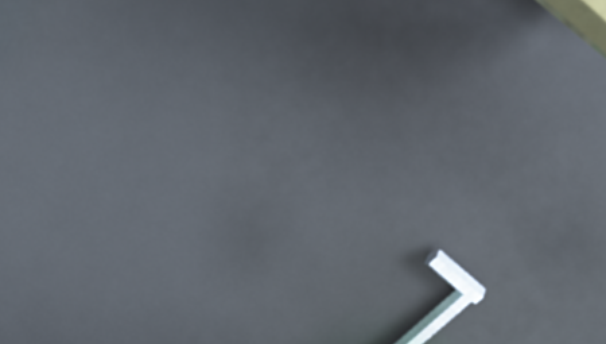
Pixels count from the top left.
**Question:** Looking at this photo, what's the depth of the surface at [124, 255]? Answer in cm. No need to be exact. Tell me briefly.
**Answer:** The surface at [124, 255] appears at a camera distance of 15 centimeters.

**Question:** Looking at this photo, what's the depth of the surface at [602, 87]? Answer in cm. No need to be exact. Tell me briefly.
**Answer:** The surface at [602, 87] appears at a camera distance of 13 centimeters.

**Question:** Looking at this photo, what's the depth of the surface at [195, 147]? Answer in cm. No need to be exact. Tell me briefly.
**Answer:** The surface at [195, 147] appears at a camera distance of 14 centimeters.

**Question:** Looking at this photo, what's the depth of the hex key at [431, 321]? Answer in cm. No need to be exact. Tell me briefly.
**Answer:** The hex key at [431, 321] appears at a camera distance of 14 centimeters.

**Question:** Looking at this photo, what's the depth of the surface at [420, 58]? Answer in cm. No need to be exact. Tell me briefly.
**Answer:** The surface at [420, 58] appears at a camera distance of 13 centimeters.

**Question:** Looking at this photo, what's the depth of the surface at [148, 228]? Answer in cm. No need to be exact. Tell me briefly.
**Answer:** The surface at [148, 228] appears at a camera distance of 15 centimeters.

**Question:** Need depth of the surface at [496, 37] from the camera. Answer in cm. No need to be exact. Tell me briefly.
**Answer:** The camera sees the surface at [496, 37] at a depth of 13 centimeters.

